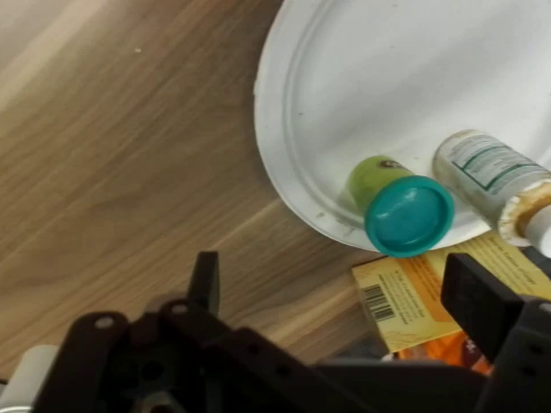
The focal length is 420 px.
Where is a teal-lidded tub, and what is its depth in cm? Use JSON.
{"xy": [403, 209], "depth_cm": 23.6}
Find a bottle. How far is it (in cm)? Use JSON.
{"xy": [509, 189], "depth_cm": 21.6}
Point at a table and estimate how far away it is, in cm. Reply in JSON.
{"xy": [85, 172], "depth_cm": 26.3}
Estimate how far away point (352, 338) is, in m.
0.373
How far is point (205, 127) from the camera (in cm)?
25.5
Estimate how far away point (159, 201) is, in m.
0.279
